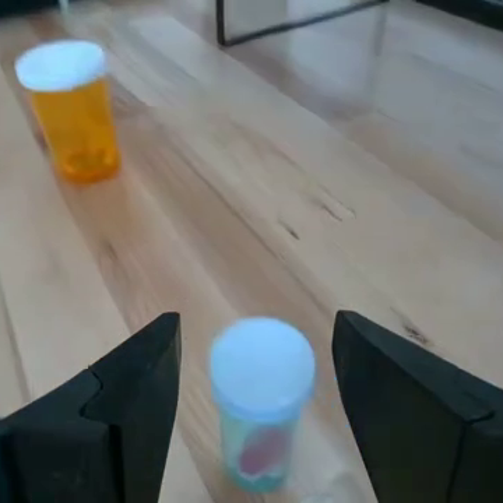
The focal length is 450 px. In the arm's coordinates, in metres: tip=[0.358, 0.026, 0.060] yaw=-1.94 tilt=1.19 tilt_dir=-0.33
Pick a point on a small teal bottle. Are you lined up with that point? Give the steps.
Small teal bottle: at (260, 400)
Spot straight below the gripper: (260, 345)
Offset right in the image ≈ -0.001 m
Offset up in the image ≈ -0.014 m
Image right, in the arm's axes = (cos(yaw), sin(yaw)) = (cos(-1.94), sin(-1.94)) = (-0.361, -0.933)
Image up, in the arm's axes = (-sin(yaw), cos(yaw)) = (0.933, -0.361)
Move = offset right × image right + offset up × image up = -0.001 × (-0.361, -0.933) + (-0.014) × (0.933, -0.361) = (-0.013, 0.006) m
Target = tip + move = (0.358, 0.026) + (-0.013, 0.006) = (0.345, 0.032) m
Distance to move = √((-0.013)² + 0.006²) = 0.014 m
Lined up (within 0.02 m)? 0.014 < 0.02, so yes
